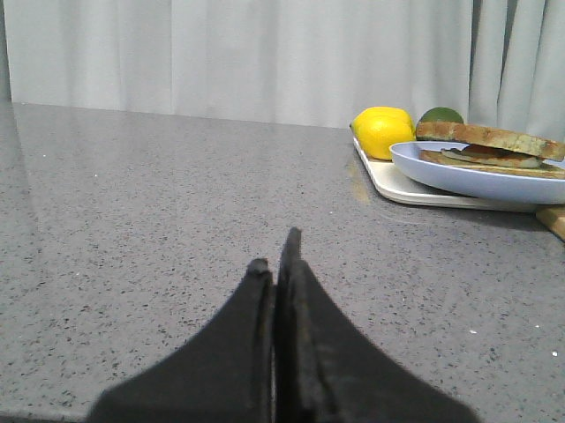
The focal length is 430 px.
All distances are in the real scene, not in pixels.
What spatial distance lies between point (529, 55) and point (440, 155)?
0.36m

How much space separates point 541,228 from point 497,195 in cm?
5.9

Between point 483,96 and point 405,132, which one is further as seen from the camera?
point 483,96

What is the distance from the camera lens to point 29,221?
0.36m

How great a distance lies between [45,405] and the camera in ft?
0.63

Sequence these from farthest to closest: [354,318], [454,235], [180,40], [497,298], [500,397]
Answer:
[180,40], [454,235], [497,298], [354,318], [500,397]

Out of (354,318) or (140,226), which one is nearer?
(354,318)

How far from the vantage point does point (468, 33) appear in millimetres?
703

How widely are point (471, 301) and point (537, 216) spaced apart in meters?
0.19

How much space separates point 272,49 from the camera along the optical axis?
29.01 inches

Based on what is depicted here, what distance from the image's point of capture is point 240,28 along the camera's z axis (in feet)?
2.37

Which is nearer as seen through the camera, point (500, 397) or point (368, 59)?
point (500, 397)

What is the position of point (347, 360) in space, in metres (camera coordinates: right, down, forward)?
(0.010, 0.026, 0.068)

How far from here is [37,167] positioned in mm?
478

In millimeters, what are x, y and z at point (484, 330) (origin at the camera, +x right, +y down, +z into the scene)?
(120, 83, 261)

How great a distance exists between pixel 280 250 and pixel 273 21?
0.50 metres

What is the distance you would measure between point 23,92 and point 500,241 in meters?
0.79

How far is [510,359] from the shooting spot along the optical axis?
0.24 m

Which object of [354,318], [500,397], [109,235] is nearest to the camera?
[500,397]

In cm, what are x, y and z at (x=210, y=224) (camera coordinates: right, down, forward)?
(-6.3, 2.8, 37.3)

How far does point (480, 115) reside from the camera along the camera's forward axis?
76.8cm

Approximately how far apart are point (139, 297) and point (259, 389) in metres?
0.23

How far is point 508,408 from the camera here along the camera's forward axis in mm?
207
